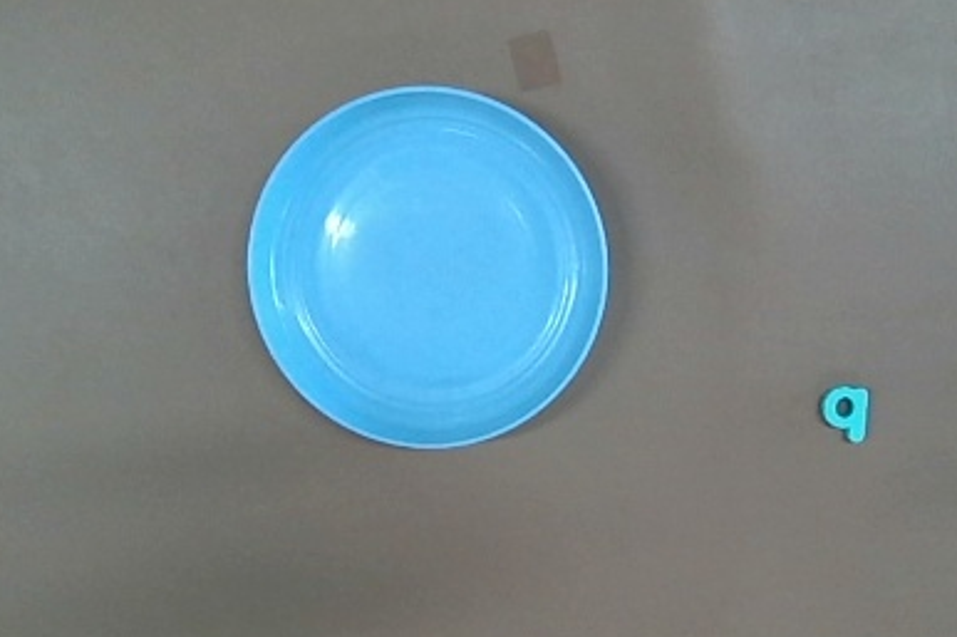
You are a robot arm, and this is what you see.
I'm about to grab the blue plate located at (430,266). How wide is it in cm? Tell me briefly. Close to 19.9 cm.
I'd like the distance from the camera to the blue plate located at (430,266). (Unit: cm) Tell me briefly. Roughly 54.4 cm from the viewpoint.
